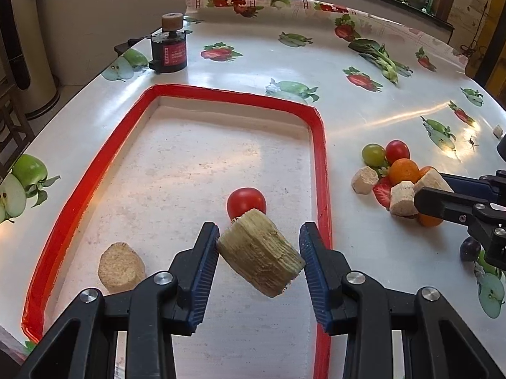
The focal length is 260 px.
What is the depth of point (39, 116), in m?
1.354
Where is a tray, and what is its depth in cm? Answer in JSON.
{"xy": [165, 172], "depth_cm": 23.7}
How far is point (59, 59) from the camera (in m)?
1.441
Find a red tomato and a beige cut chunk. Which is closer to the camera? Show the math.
Red tomato: at (246, 199), depth ≈ 19.6 cm
Beige cut chunk: at (251, 246), depth ≈ 10.3 cm
Depths: 10.3 < 19.6
Closer: beige cut chunk
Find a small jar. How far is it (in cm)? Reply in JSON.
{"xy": [168, 44], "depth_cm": 34.3}
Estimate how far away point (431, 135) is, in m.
0.350
